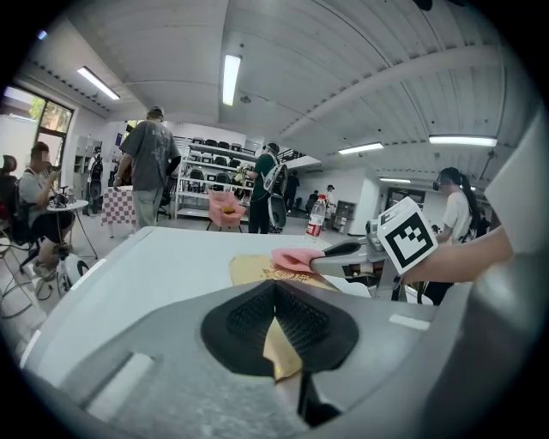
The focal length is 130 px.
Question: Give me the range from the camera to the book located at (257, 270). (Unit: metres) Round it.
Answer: 0.24 metres

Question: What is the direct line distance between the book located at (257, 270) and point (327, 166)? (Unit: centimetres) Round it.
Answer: 605 centimetres

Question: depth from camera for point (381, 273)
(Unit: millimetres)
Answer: 149 millimetres

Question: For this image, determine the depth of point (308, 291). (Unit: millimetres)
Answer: 79 millimetres

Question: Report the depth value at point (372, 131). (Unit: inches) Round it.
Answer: 92 inches

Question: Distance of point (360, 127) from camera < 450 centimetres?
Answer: yep

